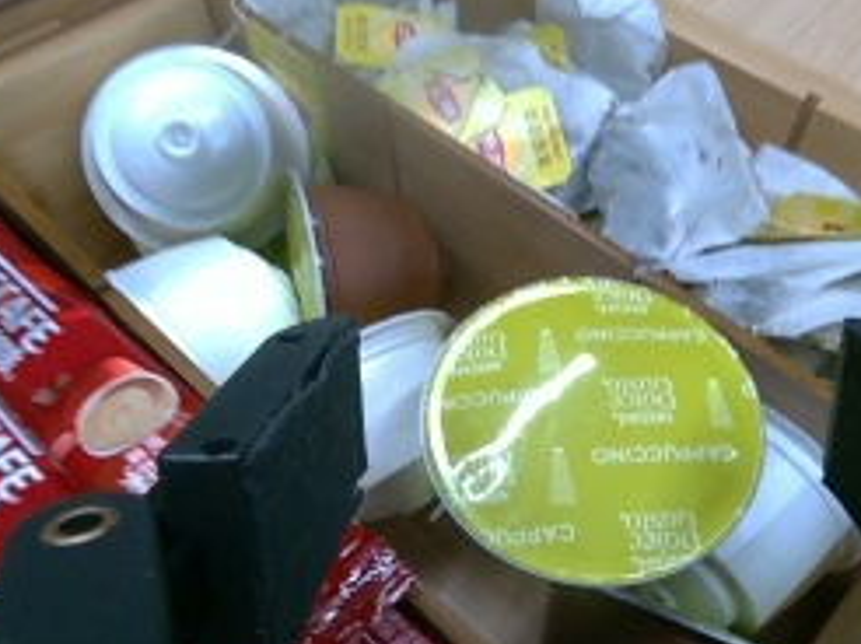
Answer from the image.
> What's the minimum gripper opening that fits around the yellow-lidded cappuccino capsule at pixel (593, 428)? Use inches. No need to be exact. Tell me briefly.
Looks like 2 inches.
